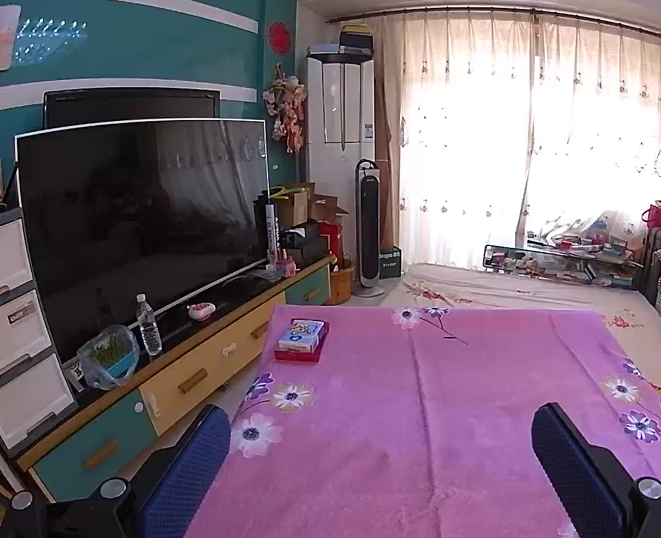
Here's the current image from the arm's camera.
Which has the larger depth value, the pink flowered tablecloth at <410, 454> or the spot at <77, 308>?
the spot at <77, 308>

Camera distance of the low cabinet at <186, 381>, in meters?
approximately 1.345m

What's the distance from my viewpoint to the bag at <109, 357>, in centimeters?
approximately 112.9cm

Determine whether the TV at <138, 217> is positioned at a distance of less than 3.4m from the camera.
yes

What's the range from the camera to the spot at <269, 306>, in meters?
approximately 1.810m

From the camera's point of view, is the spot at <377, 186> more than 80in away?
yes

